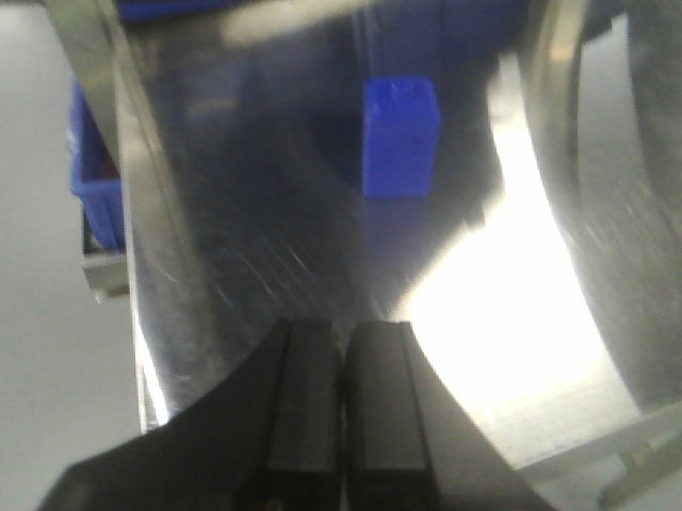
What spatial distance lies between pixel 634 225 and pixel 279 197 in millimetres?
237

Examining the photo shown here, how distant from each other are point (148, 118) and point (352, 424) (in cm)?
41.8

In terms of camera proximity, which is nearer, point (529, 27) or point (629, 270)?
point (629, 270)

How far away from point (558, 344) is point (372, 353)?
0.735ft

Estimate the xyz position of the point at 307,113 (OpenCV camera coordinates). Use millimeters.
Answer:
(-17, -101, 445)

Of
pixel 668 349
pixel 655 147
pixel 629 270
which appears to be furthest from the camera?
pixel 655 147

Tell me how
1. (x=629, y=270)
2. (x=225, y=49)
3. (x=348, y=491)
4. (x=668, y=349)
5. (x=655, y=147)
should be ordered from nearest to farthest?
(x=348, y=491) → (x=668, y=349) → (x=629, y=270) → (x=655, y=147) → (x=225, y=49)

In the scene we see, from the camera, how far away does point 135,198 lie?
1.239 feet

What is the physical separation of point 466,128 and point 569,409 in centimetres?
23.9

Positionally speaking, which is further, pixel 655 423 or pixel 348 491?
pixel 655 423

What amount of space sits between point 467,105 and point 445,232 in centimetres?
15.6

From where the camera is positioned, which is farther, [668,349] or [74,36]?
[74,36]

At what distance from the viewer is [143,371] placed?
0.913ft

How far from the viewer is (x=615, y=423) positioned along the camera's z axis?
0.842 ft

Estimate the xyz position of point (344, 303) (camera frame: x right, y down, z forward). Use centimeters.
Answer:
(1.0, 4.2, 30.9)

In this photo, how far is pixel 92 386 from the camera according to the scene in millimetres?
1017

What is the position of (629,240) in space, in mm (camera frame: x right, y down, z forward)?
(192, 5, 338)

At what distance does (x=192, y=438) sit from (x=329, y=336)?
0.04 m

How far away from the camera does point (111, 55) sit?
56.4 centimetres

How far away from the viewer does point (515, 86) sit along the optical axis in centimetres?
47.1

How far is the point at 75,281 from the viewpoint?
1119mm

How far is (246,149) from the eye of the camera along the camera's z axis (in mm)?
415

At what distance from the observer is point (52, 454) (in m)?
0.96
